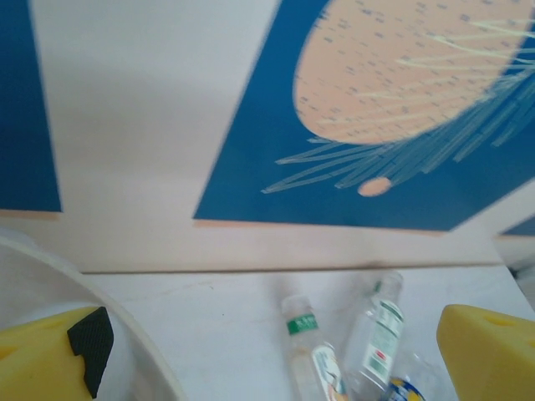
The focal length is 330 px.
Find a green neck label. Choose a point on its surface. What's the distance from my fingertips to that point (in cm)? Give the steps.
Where the fingertips would meet: pixel (273, 322), depth ≈ 9.4 cm
Green neck label: pixel (303, 323), depth ≈ 42.8 cm
Ahead = object depth − fingertip depth = 42.8 − 9.4 = 33.4 cm
Right of the fingertips ≈ 4.5 cm
Down from the fingertips ≈ 12.6 cm
Total distance = √(ahead² + right² + down²) = √(33.4² + 4.5² + 12.6²) = 36.0 cm
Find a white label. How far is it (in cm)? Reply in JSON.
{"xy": [381, 350], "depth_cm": 42.8}
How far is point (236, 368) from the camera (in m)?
0.410
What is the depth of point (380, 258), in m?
0.572
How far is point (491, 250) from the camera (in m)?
0.649
